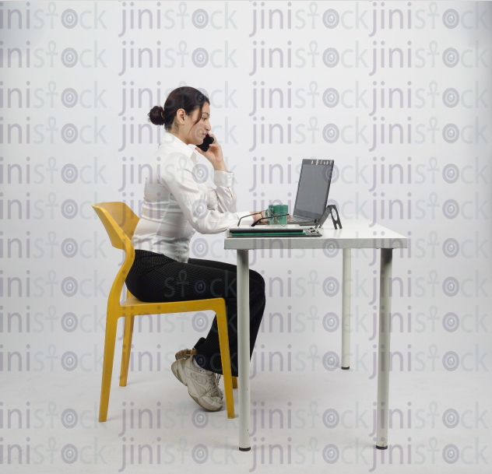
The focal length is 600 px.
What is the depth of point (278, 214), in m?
2.260
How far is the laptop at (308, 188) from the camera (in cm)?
242.6
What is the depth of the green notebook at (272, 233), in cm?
194.0
